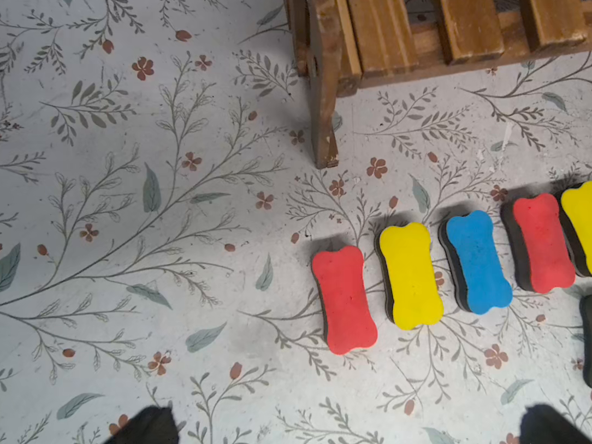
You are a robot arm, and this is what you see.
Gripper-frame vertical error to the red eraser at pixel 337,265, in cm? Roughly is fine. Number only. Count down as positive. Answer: 6
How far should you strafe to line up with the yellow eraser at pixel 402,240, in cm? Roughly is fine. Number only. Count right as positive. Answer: 4
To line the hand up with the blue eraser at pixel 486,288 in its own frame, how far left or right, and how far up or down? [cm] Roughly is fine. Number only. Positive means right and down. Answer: (11, 8)
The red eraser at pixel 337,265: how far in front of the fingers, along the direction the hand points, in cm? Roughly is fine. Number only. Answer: 16
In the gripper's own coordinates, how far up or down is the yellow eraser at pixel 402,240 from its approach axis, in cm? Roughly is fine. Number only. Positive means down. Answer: 5
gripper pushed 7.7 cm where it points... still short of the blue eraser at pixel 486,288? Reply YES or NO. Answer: YES
